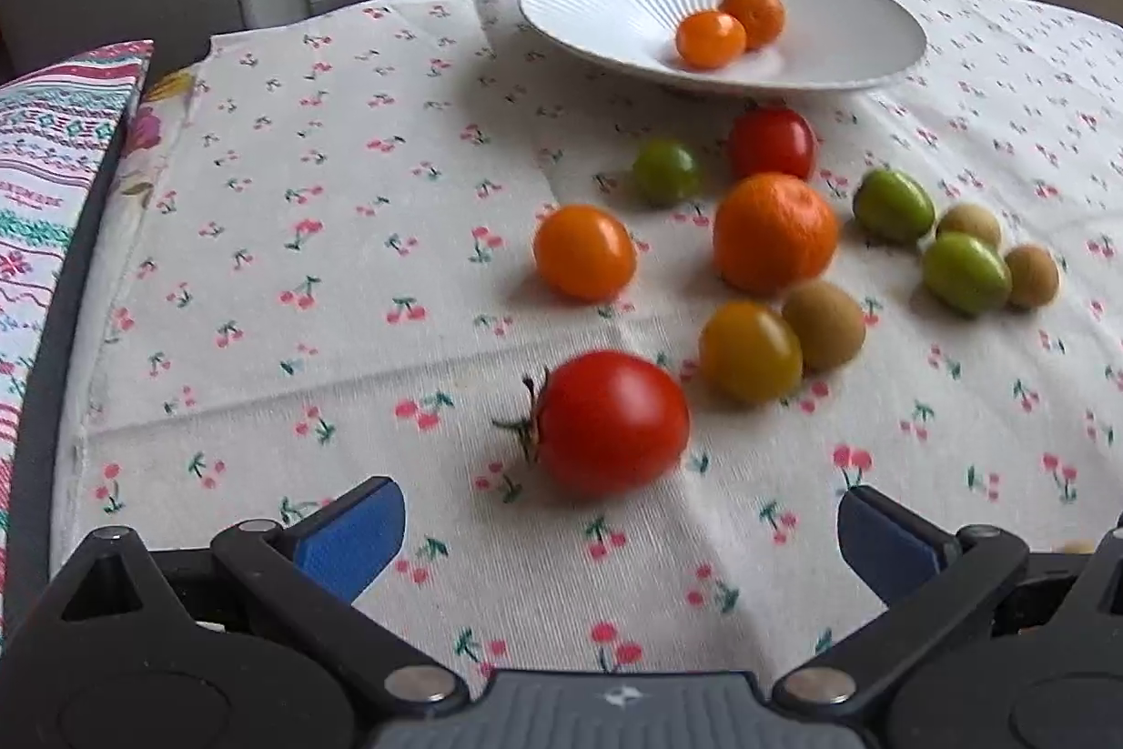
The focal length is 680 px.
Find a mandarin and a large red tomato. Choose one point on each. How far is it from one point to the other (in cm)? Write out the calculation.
Mandarin: pixel (776, 232), depth ≈ 20.9 cm
Large red tomato: pixel (609, 417), depth ≈ 16.1 cm
Difference across the image ≈ 7.3 cm
Depth difference = 20.9 - 16.1 = 4.8 cm
Total distance = √(difference across the image² + depth difference²) = √(7.3² + 4.8²) = 8.7 cm
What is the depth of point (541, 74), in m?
0.334
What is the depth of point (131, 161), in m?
0.288
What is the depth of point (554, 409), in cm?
16.3
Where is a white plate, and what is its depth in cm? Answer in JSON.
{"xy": [614, 2], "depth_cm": 34.9}
